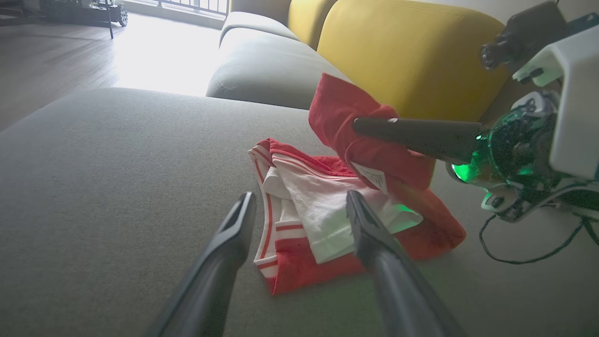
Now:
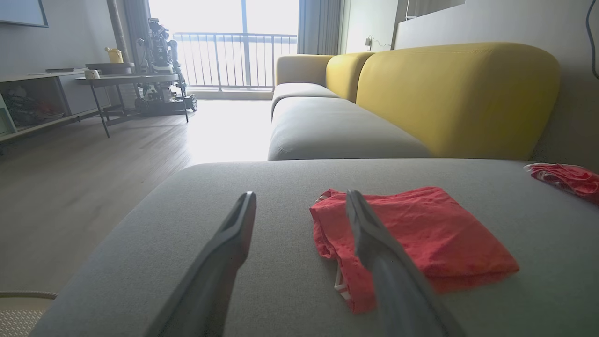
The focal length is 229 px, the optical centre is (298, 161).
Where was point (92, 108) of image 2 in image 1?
out of view
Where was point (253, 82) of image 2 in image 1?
[203, 3]
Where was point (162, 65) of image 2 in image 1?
out of view
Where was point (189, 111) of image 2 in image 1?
[115, 25]
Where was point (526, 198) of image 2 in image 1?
hidden
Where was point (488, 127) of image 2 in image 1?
[439, 97]
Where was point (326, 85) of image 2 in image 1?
[287, 23]
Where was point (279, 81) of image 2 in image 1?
[233, 8]
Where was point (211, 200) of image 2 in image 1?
[105, 136]
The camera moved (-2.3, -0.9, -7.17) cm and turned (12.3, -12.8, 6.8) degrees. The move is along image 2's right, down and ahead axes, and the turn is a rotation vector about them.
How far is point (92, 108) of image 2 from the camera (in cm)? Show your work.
In image 1: out of view, so can't triangulate
Estimated depth ≈ 204.1 cm
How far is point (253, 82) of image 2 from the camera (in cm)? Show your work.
In image 1: (203, 3)
Lens distortion: small
With the camera's turn undone = (203, 3) rotated by (-12.3, 12.8, -6.8) degrees = (253, 82)
Parallax in x = 253 − 253 = 0 px, too small to triangulate
Estimated depth ≈ 374.5 cm
